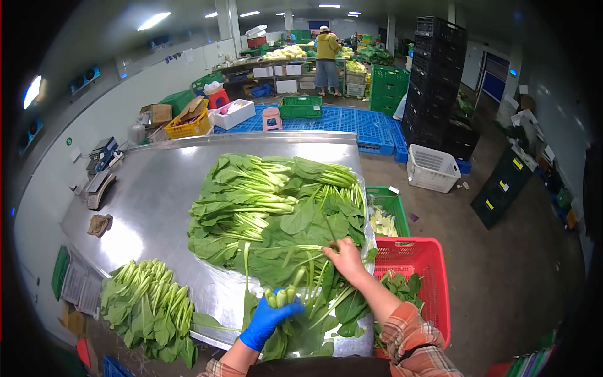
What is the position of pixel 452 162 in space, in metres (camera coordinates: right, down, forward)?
(1.709, -0.343, 1.716)

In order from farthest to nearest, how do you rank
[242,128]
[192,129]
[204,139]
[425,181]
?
[242,128], [192,129], [425,181], [204,139]

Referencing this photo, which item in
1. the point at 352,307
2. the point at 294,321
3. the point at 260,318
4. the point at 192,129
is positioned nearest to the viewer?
the point at 260,318

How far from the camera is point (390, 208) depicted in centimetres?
151.4

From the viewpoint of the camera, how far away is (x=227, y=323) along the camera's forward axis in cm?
47.3

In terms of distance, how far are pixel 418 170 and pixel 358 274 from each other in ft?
5.69

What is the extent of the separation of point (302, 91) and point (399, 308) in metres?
4.53

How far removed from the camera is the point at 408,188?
1851mm

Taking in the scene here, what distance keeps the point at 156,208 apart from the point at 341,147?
1.08m

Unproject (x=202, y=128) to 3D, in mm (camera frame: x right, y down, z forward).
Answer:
(-1336, -830, 2191)

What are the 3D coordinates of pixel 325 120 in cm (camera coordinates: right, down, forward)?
(30.4, -100.5, 258.7)

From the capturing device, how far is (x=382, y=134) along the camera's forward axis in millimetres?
2329

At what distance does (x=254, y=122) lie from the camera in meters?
2.67

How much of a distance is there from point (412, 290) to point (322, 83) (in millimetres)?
3734

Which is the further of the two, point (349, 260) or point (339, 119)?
point (339, 119)

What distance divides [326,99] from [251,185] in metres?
3.67

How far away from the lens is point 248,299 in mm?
496

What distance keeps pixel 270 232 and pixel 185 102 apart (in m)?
2.79

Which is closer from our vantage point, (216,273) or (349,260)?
(349,260)

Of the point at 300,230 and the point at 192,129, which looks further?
the point at 192,129

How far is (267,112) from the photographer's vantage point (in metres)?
2.40

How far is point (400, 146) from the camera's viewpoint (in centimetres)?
214.9

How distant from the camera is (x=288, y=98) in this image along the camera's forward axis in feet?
9.24
